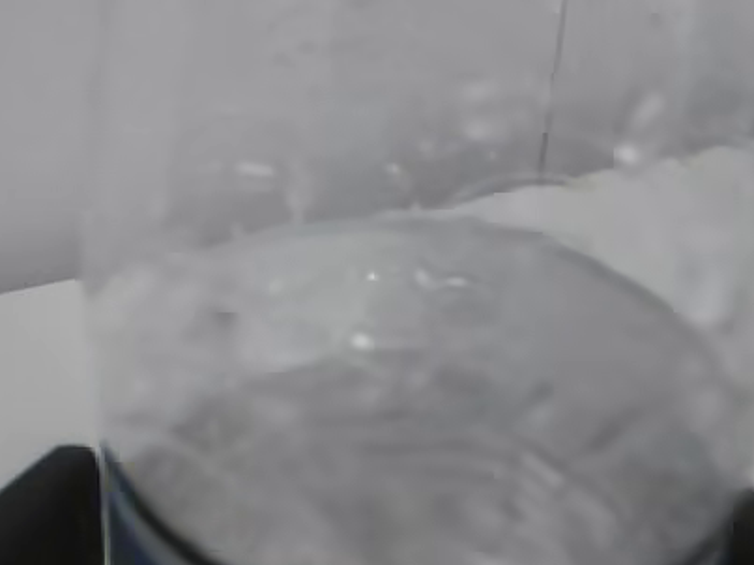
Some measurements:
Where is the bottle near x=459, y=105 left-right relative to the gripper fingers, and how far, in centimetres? right 3.9
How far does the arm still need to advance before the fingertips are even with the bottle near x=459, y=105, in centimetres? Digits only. 37.0
